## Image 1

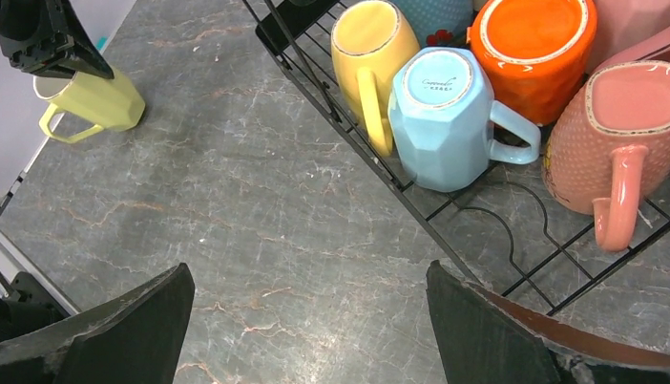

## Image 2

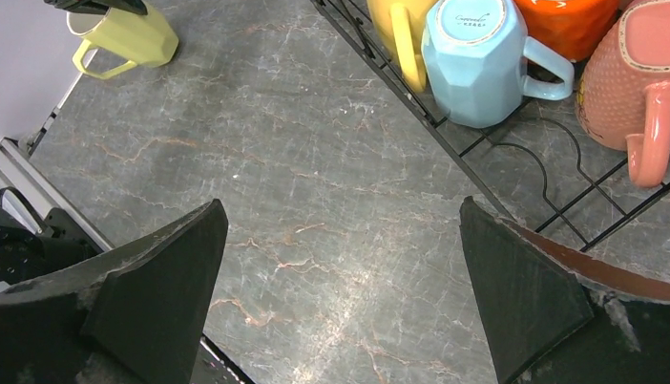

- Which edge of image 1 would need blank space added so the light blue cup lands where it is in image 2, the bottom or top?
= bottom
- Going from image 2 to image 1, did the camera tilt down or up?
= up
